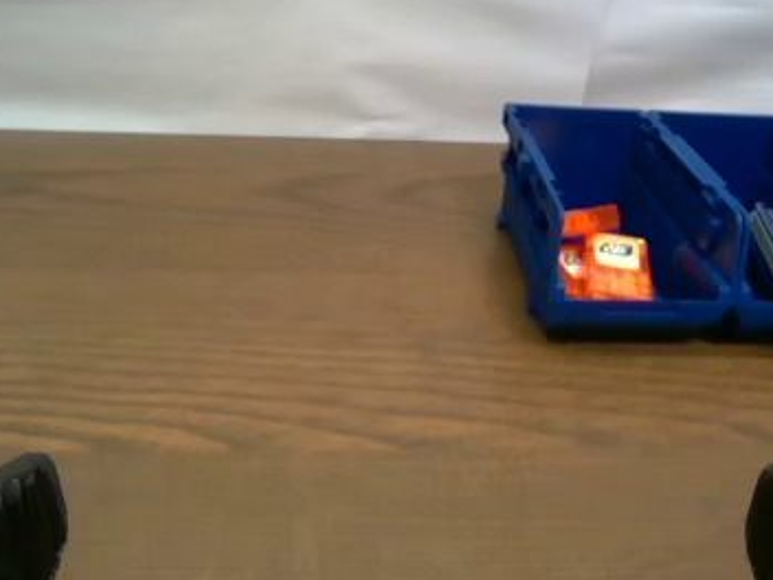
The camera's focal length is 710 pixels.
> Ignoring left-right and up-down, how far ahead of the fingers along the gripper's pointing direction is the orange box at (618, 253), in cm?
around 30.5 cm
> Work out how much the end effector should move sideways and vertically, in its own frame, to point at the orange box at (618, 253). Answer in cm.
11.2 cm to the right and 11.6 cm down
